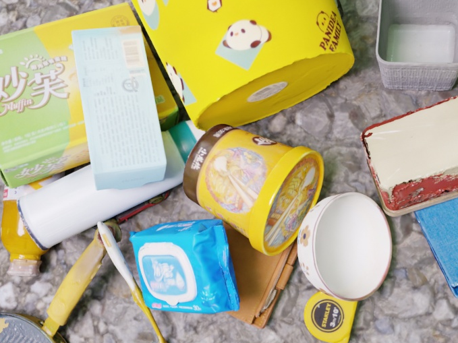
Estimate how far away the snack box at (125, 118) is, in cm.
65.9
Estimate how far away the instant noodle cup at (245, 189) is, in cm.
65.8
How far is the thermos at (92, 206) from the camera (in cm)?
70.5
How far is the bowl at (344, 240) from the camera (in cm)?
66.4
